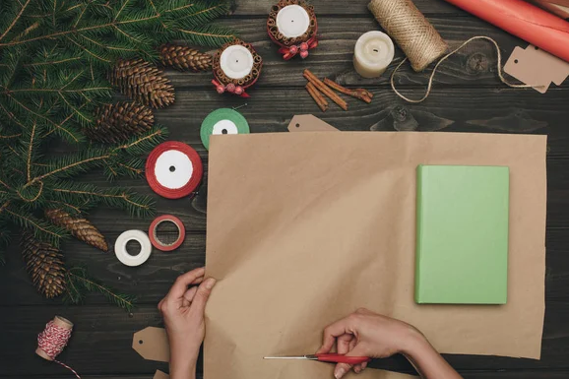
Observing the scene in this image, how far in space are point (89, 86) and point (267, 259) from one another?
1.68 feet

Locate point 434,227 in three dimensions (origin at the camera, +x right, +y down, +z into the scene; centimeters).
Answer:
(32, 8, 91)

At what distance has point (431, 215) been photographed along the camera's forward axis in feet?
2.99

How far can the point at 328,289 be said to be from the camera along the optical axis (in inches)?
36.7

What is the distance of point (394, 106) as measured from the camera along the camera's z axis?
0.99 meters

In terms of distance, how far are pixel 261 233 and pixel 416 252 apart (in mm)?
336

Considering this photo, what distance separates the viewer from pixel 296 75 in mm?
995

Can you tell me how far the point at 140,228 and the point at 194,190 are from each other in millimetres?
153

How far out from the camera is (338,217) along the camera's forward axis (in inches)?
36.9

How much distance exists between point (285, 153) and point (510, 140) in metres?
0.49

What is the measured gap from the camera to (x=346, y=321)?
90 cm

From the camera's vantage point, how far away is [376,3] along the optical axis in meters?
0.95

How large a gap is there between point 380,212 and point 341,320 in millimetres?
244

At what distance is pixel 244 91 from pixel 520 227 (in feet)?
2.22

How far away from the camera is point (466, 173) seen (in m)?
0.91

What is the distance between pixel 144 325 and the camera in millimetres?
990

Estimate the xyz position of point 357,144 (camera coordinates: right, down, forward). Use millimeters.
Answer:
(158, -98, 934)

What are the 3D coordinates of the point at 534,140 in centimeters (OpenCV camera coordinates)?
(54, -11, 94)
